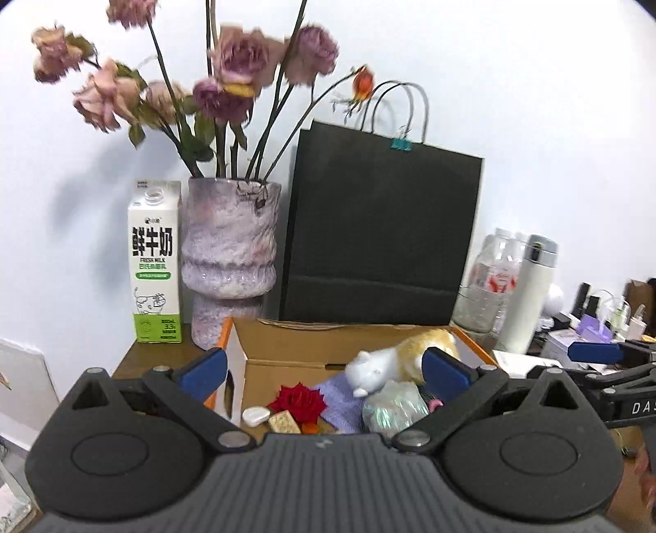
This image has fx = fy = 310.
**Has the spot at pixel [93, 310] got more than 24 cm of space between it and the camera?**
Yes.

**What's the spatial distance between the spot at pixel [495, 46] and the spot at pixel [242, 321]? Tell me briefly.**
approx 70.2 cm

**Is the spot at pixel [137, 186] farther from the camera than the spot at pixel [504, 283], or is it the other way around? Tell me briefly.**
The spot at pixel [504, 283] lies farther out.

